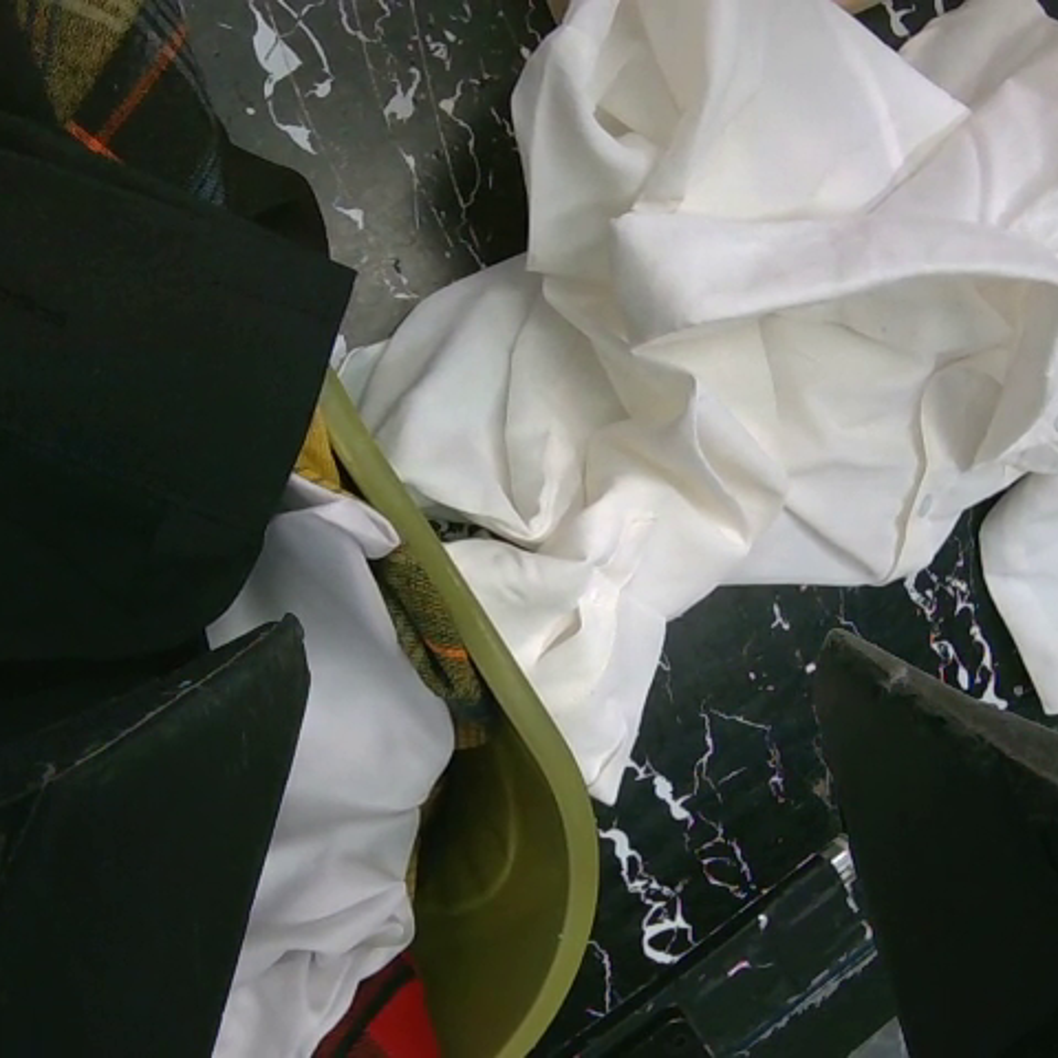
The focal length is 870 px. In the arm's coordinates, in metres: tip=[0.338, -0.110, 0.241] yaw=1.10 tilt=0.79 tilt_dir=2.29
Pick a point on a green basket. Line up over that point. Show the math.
Green basket: at (538, 838)
Going straight down, the gripper lands at: (478, 583)
Error right in the picture: about 0.022 m
Error up in the picture: about -0.079 m
Picture right, in the arm's axes = (cos(yaw), sin(yaw)) = (cos(1.10), sin(1.10)) = (0.454, 0.891)
Picture up, in the arm's axes = (-sin(yaw), cos(yaw)) = (-0.891, 0.454)
Move = error right * picture right + error up * picture up = 0.022 * (0.454, 0.891) + (-0.079) * (-0.891, 0.454) = (0.080, -0.016) m
New position = tip + move = (0.338, -0.110) + (0.080, -0.016) = (0.418, -0.126) m
Distance to move = sqrt(0.080^2 + (-0.016)^2) = 0.082 m
Lined up before the move (within 0.02 m)? 0.082 >= 0.02, so no
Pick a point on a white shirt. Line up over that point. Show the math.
White shirt: at (801, 331)
Going straight down, the gripper lands at: (478, 583)
Error right in the picture: about 0.178 m
Error up in the picture: about 0.071 m
Picture right, in the arm's axes = (cos(yaw), sin(yaw)) = (cos(1.10), sin(1.10)) = (0.454, 0.891)
Picture up, in the arm's axes = (-sin(yaw), cos(yaw)) = (-0.891, 0.454)
Move = error right * picture right + error up * picture up = 0.178 * (0.454, 0.891) + 0.071 * (-0.891, 0.454) = (0.018, 0.191) m
New position = tip + move = (0.338, -0.110) + (0.018, 0.191) = (0.356, 0.081) m
Distance to move = sqrt(0.018^2 + 0.191^2) = 0.192 m
Lined up before the move (within 0.02 m)? 0.192 >= 0.02, so no
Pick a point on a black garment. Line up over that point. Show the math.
Black garment: at (76, 397)
Going straight down, the gripper lands at: (478, 583)
Error right in the picture: about -0.078 m
Error up in the picture: about 0.042 m
Picture right, in the arm's axes = (cos(yaw), sin(yaw)) = (cos(1.10), sin(1.10)) = (0.454, 0.891)
Picture up, in the arm's axes = (-sin(yaw), cos(yaw)) = (-0.891, 0.454)
Move = error right * picture right + error up * picture up = -0.078 * (0.454, 0.891) + 0.042 * (-0.891, 0.454) = (-0.073, -0.050) m
New position = tip + move = (0.338, -0.110) + (-0.073, -0.050) = (0.265, -0.160) m
Distance to move = sqrt((-0.073)^2 + (-0.050)^2) = 0.088 m
Lined up before the move (within 0.02 m)? 0.088 >= 0.02, so no
